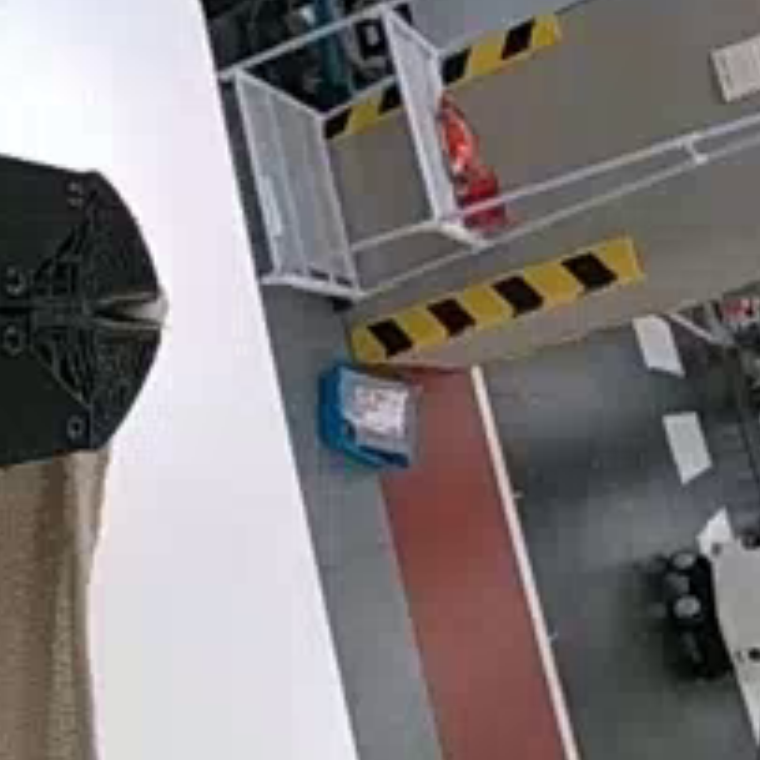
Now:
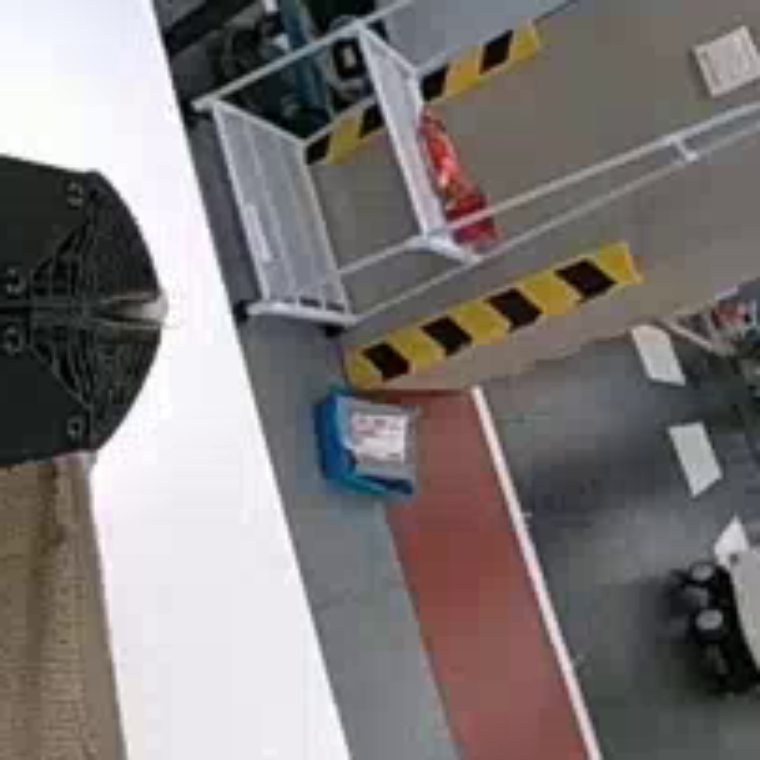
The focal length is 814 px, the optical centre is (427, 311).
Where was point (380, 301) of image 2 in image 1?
[387, 278]
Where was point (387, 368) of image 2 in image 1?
[391, 345]
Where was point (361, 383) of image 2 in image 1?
[365, 358]
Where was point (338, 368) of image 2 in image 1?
[344, 342]
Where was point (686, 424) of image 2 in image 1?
[681, 414]
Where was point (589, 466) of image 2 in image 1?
[581, 449]
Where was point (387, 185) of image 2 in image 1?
[402, 164]
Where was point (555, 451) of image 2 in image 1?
[549, 433]
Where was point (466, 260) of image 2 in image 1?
[475, 244]
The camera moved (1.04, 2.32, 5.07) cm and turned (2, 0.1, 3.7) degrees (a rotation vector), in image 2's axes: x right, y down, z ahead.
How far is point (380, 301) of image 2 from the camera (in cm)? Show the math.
Match in image 1: (387, 278)
Lens distortion: small
Without the rotation = (387, 278) rotated by (-2, -0.1, -3.7) degrees = (384, 309)
Parallax in y = 309 - 301 = 8 px, too small to triangulate
Depth ≈ 210.7 cm
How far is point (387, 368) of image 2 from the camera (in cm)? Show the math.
Match in image 1: (391, 345)
Lens distortion: small
Without the rotation = (391, 345) rotated by (-2, -0.1, -3.7) degrees = (393, 376)
Parallax in y = 376 - 368 = 8 px, too small to triangulate
Depth ≈ 213.6 cm
